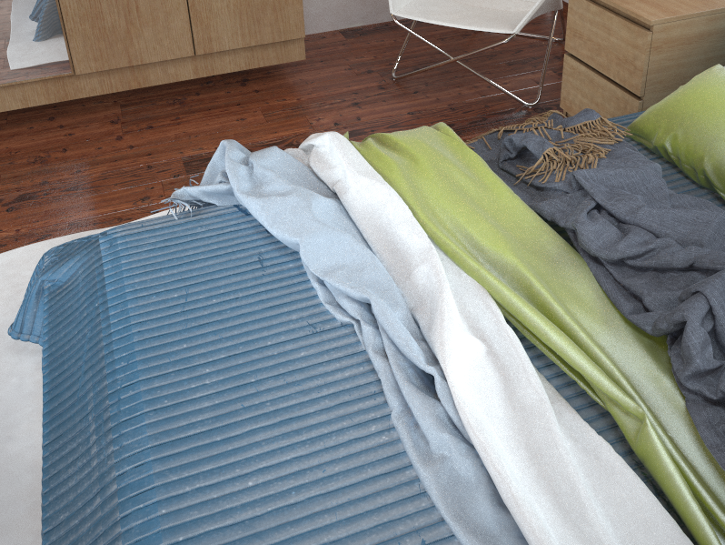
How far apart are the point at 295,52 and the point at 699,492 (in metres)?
2.34

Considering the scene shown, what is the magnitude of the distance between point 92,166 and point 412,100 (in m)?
1.22

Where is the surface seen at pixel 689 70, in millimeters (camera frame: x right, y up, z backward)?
(1028, 626, -2425)

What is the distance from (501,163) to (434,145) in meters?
0.18

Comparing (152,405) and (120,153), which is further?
(120,153)

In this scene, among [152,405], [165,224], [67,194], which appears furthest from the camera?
[67,194]

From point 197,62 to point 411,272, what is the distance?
1710mm

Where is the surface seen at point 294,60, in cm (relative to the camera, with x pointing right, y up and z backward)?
(-27, 84, -311)

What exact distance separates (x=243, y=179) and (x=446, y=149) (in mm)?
510

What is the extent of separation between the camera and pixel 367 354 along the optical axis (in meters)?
1.54

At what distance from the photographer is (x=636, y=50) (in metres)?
2.36

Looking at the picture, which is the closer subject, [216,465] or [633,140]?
[216,465]

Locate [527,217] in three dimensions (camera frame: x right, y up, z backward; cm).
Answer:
(36, 12, -174)

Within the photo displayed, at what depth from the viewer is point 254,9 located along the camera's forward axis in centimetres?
289

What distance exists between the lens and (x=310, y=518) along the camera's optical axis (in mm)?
1279

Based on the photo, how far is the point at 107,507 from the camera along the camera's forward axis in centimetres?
134

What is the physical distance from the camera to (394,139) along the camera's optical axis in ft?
6.54

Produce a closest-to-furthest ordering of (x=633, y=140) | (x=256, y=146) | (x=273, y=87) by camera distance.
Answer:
(x=633, y=140), (x=256, y=146), (x=273, y=87)

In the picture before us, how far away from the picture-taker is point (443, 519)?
1.27 m

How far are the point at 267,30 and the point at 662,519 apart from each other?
7.57ft

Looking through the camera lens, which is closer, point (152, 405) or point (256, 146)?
point (152, 405)

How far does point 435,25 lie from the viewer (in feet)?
12.1

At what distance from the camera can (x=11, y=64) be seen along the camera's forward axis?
2729 millimetres
